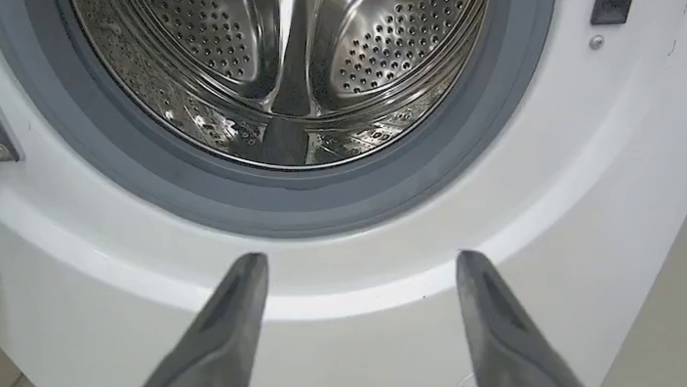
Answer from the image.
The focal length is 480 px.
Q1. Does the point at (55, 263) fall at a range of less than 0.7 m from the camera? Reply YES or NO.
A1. YES

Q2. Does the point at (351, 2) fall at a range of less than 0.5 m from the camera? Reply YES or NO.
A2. NO

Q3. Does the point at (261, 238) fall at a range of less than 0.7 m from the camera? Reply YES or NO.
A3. YES

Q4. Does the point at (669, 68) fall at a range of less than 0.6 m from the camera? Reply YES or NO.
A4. YES

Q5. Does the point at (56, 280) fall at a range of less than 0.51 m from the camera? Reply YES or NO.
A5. YES

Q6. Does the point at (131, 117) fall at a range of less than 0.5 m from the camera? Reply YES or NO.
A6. YES

